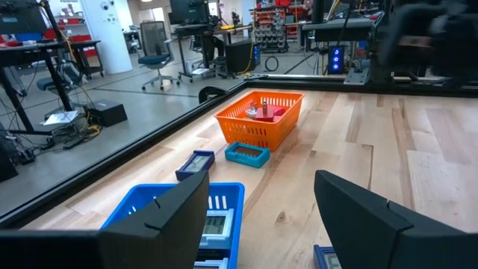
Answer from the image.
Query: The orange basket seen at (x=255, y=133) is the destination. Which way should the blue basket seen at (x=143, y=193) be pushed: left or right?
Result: right
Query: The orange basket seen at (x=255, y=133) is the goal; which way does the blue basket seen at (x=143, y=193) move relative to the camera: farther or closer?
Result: farther
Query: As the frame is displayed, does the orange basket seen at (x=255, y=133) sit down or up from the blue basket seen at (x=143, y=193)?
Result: up
